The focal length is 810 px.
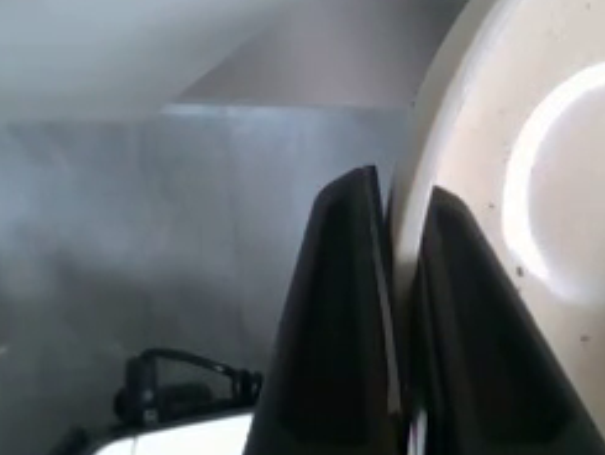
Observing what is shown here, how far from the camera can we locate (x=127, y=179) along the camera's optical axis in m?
0.81

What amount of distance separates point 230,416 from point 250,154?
0.36 m

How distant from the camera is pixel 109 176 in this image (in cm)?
79.9

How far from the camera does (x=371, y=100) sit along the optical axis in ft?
2.77

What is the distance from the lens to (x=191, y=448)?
56.6 cm

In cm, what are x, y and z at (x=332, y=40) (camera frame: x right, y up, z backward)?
(3.2, 18.8, -81.6)

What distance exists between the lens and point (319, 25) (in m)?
0.81

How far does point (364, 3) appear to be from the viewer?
83.0cm

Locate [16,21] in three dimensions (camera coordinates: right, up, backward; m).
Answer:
(-0.150, 0.109, -0.431)

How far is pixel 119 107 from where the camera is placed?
2.233 feet

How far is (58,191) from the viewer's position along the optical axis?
77.4cm

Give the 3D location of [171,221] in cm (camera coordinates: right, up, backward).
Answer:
(-13.1, 0.6, -82.7)

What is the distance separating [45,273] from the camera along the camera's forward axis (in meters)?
0.77
